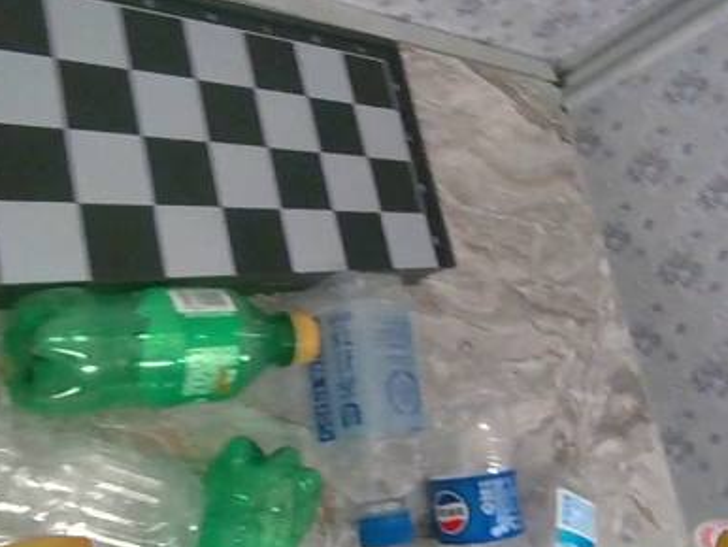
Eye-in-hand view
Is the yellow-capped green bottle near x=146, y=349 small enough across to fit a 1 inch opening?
No.
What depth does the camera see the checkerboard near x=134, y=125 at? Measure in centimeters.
39.4 centimeters.
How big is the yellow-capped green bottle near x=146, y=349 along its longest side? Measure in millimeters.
164 millimeters.
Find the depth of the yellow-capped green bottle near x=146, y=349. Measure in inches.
13.6 inches.
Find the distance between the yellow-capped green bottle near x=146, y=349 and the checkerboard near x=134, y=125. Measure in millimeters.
128 millimeters.
